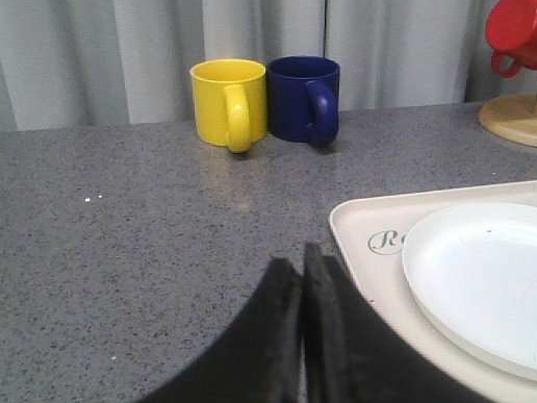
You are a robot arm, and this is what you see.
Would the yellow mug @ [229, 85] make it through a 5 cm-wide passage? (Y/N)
N.
